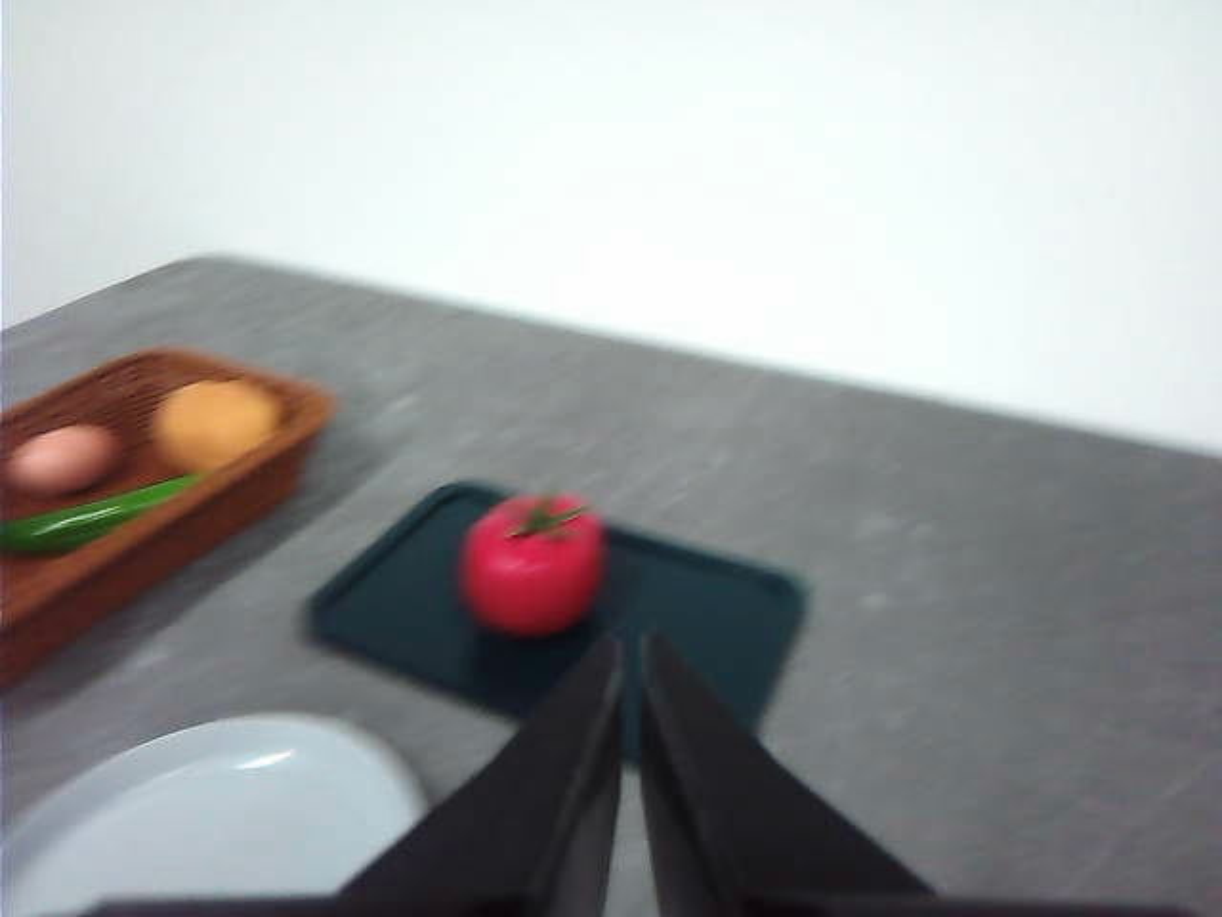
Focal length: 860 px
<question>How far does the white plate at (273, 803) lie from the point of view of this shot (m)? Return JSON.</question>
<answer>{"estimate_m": 0.397}</answer>
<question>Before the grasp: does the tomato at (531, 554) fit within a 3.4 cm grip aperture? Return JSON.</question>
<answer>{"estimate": false}</answer>
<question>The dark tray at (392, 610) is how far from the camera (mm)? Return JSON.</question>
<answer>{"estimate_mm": 505}</answer>
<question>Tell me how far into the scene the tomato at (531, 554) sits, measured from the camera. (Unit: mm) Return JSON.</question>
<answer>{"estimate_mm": 451}</answer>
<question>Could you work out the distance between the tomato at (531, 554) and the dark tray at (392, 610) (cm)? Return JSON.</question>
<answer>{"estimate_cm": 11.0}</answer>
